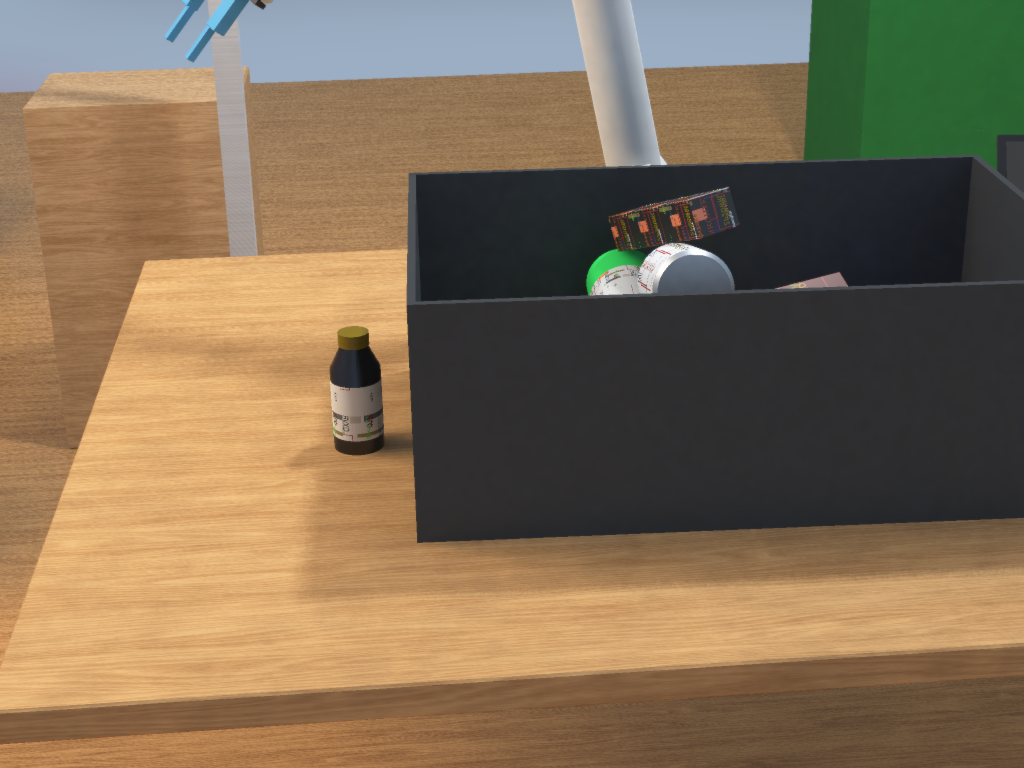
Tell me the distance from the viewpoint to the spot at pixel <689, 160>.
About 490 cm.
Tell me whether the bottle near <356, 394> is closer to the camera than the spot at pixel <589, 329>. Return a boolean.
False
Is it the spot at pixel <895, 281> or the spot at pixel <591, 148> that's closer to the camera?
The spot at pixel <895, 281>.
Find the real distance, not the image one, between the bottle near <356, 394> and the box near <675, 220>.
About 34 cm.
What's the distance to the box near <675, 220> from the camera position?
About 156 cm.
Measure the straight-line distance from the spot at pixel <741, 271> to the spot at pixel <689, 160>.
About 319 cm.
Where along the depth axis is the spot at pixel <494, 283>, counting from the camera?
About 176 cm.
